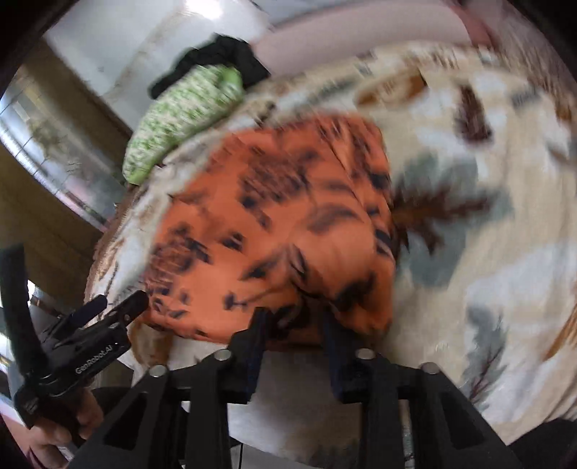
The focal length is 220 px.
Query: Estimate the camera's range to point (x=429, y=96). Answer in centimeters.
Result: Point (x=429, y=96) sits about 22 centimeters away.
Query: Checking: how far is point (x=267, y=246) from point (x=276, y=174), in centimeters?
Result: Close to 7 centimeters.
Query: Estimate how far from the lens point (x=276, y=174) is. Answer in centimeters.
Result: I'd say 17 centimeters.
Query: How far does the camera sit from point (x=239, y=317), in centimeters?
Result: Depth: 13 centimeters.
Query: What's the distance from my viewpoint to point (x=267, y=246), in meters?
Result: It's about 0.14 meters away.
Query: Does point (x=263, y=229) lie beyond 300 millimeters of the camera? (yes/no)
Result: No
